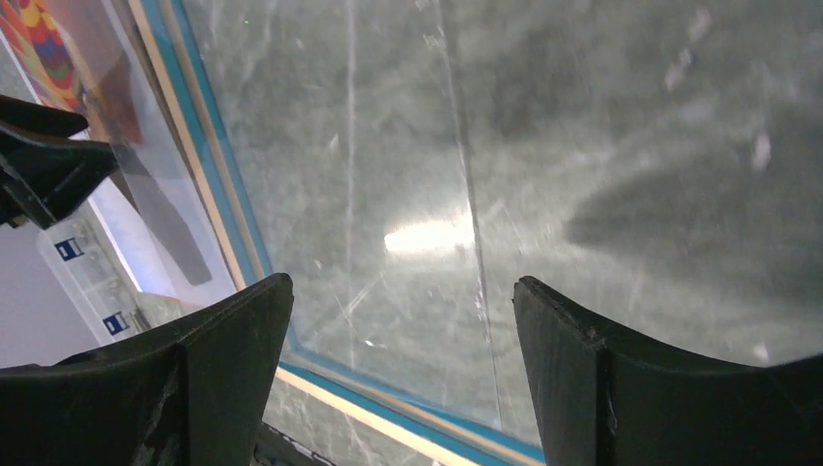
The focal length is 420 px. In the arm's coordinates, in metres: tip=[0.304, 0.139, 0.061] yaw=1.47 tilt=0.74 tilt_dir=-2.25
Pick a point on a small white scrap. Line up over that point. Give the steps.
Small white scrap: pixel (761, 154)
Where the gripper would land: (478, 229)
Gap right in the picture ~ 0.086 m
Gap up in the picture ~ 0.051 m
Picture right, in the arm's axes = (cos(yaw), sin(yaw)) = (cos(1.47), sin(1.47)) = (0.101, 0.995)
Picture up, in the arm's axes = (-sin(yaw), cos(yaw)) = (-0.995, 0.101)
Move = gap right * picture right + gap up * picture up = 0.086 * (0.101, 0.995) + 0.051 * (-0.995, 0.101) = (-0.042, 0.091) m
Target = tip + move = (0.304, 0.139) + (-0.042, 0.091) = (0.262, 0.230) m
Distance to move = sqrt((-0.042)**2 + 0.091**2) = 0.100 m
Lined up to begin with (within 0.02 m)? 0.100 >= 0.02, so no
